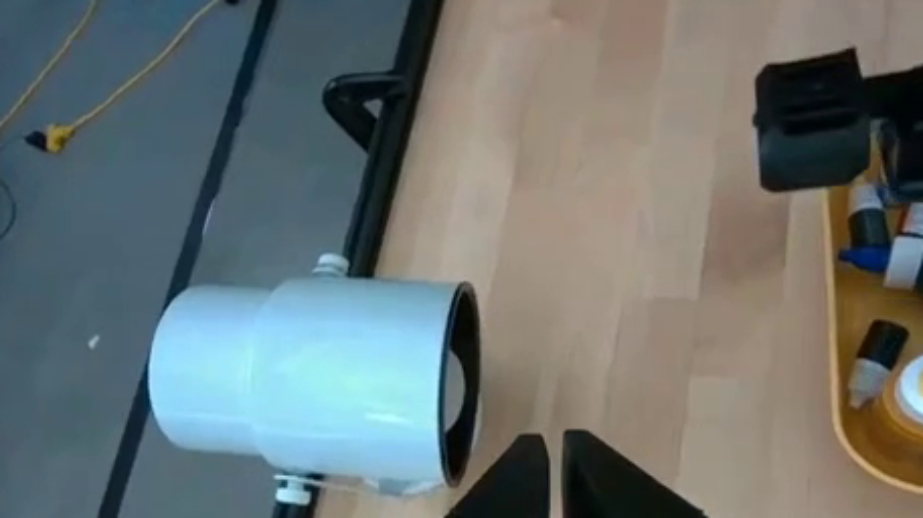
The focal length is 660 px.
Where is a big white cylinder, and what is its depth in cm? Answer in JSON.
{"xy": [320, 389], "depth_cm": 30.2}
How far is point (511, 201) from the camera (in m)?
0.473
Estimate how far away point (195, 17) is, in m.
2.155
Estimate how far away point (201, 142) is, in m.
1.941
